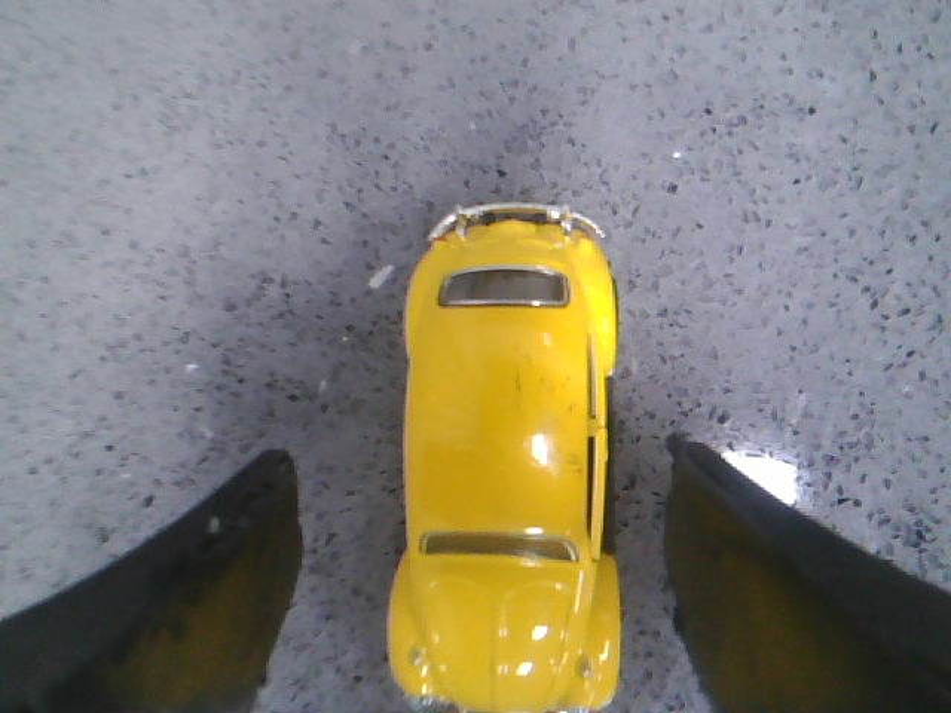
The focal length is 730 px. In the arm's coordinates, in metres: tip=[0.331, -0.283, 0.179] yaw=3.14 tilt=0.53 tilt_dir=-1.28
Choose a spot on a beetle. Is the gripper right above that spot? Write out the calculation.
Beetle: at (502, 623)
Spot straight below the gripper: (477, 532)
Offset right in the image ≈ 0.004 m
Offset up in the image ≈ -0.016 m
Image right, in the arm's axes = (cos(yaw), sin(yaw)) = (cos(3.14), sin(3.14)) = (-1.000, 0.002)
Image up, in the arm's axes = (-sin(yaw), cos(yaw)) = (-0.002, -1.000)
Move = offset right × image right + offset up × image up = 0.004 × (-1.000, 0.002) + (-0.016) × (-0.002, -1.000) = (-0.004, 0.016) m
Target = tip + move = (0.331, -0.283) + (-0.004, 0.016) = (0.327, -0.267) m
Distance to move = √((-0.004)² + 0.016²) = 0.016 m
Lined up (within 0.02 m)? 0.016 < 0.02, so yes
